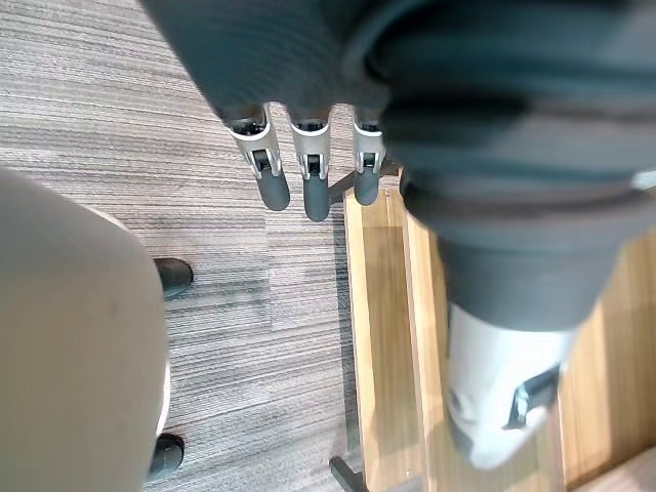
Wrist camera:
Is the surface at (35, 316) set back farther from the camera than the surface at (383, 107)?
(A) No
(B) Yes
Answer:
B
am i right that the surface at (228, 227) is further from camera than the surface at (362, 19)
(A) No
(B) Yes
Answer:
B
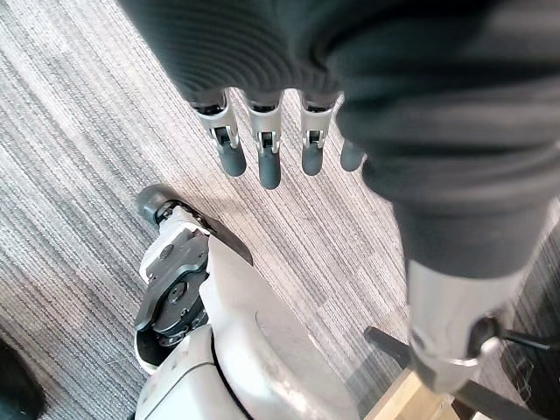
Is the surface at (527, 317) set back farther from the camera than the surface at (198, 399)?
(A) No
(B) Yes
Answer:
B
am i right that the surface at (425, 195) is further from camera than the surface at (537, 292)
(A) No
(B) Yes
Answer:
A
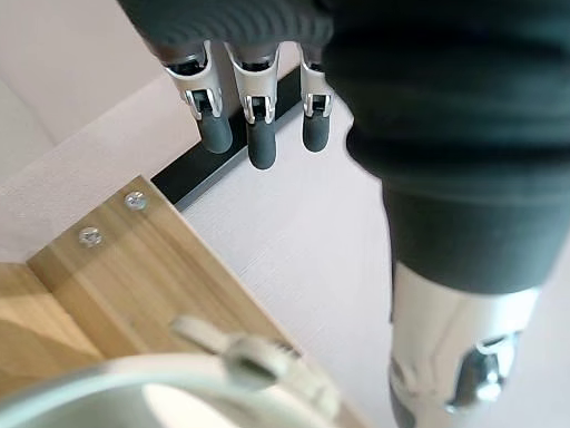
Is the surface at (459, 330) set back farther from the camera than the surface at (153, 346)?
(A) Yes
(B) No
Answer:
B
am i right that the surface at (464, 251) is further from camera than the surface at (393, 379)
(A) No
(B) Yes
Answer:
A
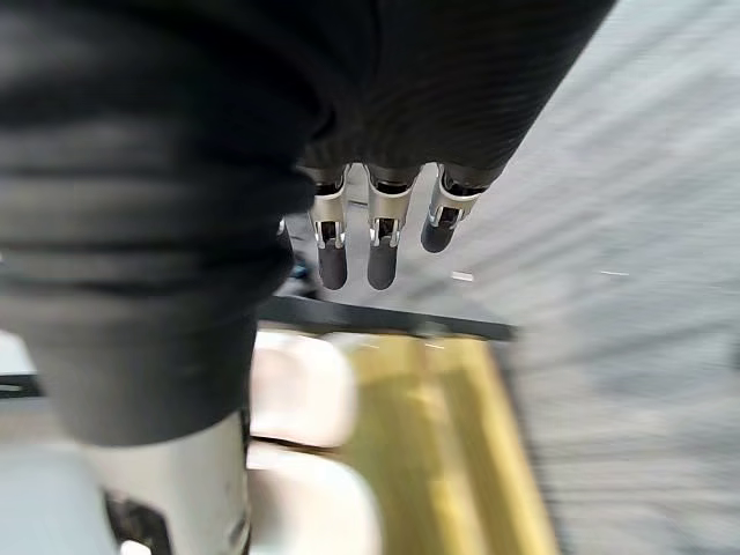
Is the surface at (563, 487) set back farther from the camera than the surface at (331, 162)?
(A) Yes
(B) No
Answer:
A
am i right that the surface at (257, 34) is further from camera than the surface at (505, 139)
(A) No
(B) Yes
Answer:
A
